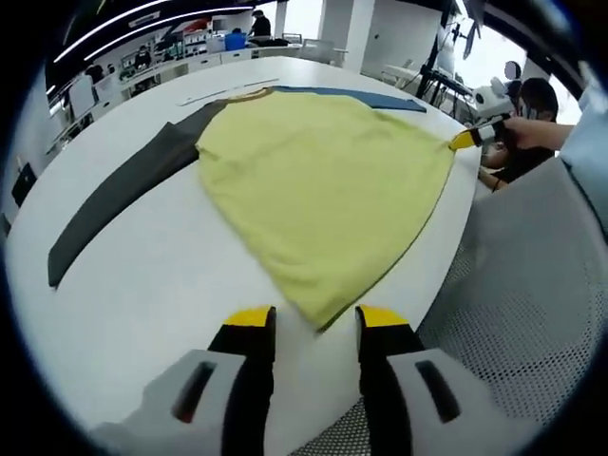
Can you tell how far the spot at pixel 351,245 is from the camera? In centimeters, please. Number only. 16.1
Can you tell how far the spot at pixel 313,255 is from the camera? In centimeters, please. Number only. 15.2
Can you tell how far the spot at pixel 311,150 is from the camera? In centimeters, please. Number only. 23.4
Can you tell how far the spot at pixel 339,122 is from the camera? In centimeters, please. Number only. 29.8
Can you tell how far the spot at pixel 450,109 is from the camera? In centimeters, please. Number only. 138.8
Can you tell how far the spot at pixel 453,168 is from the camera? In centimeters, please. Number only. 27.6
